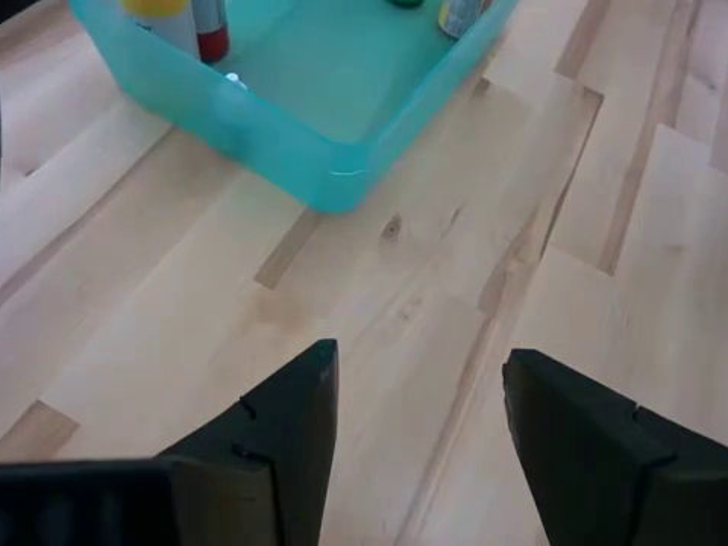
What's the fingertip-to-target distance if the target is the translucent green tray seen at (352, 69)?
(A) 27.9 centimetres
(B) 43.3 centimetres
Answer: (A)
